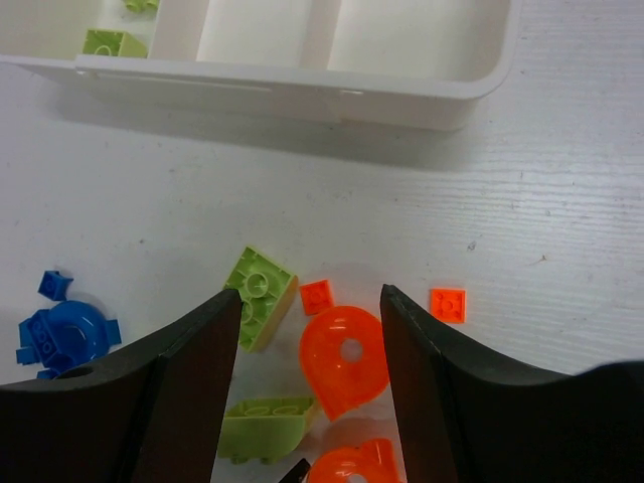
Left or right in the image: which way should the green brick located at (102, 42) be moved to line up with the gripper?
=> right
On the image's horizontal axis, does the green brick located at (102, 42) fall left or right of the light green lego located at (267, 286)?
=> left
The green brick located at (102, 42) stays put; if you carried the orange disc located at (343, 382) there, would you move it right or left across the image?
=> left
